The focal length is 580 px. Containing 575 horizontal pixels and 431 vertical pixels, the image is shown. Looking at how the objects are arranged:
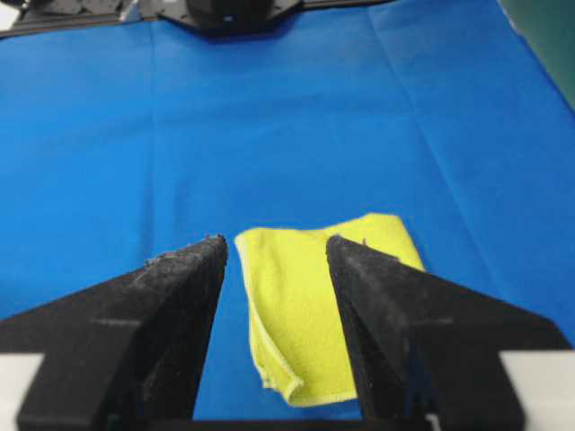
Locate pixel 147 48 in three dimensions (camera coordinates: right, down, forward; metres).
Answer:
(-0.160, -0.206, 0.688)

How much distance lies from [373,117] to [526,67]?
0.607 feet

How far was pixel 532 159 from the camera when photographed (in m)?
0.54

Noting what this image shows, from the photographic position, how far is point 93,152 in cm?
57.8

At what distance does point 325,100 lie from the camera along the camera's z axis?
2.007 feet

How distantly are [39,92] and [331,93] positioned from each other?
320mm

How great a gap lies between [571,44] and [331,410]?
0.48 metres

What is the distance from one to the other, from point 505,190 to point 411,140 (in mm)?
104

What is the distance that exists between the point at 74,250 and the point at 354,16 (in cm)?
44.1

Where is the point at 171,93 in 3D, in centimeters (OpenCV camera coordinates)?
(-12.2, -14.1, 63.1)

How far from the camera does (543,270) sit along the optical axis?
1.496 feet

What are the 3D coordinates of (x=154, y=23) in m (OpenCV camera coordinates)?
(-0.161, -0.248, 0.724)

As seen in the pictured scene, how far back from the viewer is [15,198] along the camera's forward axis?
21.01 inches

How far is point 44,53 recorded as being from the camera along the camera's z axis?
0.69 meters

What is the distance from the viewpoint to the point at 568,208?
0.50 metres

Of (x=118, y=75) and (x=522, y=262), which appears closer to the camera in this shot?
(x=522, y=262)

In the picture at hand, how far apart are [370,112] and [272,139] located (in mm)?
105

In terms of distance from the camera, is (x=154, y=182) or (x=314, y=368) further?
(x=154, y=182)

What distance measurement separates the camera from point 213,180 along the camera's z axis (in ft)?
1.78

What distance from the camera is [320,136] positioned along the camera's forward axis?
581 mm
